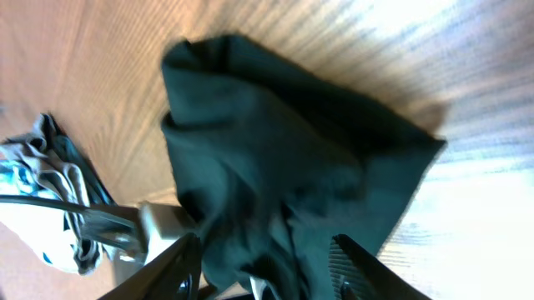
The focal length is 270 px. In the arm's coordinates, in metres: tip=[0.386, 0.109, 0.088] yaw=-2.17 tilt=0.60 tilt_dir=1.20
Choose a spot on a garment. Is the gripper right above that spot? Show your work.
Garment: at (299, 162)
Where the gripper would land: (352, 139)
Error right in the picture ≈ -0.028 m
Error up in the picture ≈ -0.020 m
Picture right, in the arm's axes = (cos(yaw), sin(yaw)) = (cos(-2.17), sin(-2.17)) = (-0.564, -0.826)
Picture up, in the arm's axes = (-sin(yaw), cos(yaw)) = (0.826, -0.564)
Move = error right × picture right + error up × picture up = -0.028 × (-0.564, -0.826) + (-0.020) × (0.826, -0.564) = (-0.001, 0.034) m
Target = tip + move = (0.386, 0.109) + (-0.001, 0.034) = (0.385, 0.143) m
Length of the move = √((-0.001)² + 0.034²) = 0.034 m
Lined up (within 0.02 m)? 0.034 ≥ 0.02, so no
